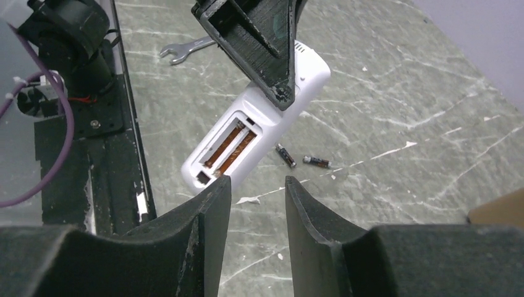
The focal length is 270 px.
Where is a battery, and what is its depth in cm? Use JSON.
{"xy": [319, 162], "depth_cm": 41.0}
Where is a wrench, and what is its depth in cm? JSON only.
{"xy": [180, 51], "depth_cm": 48.8}
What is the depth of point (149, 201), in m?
0.354
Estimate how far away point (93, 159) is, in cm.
36.7
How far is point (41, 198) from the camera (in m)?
0.333
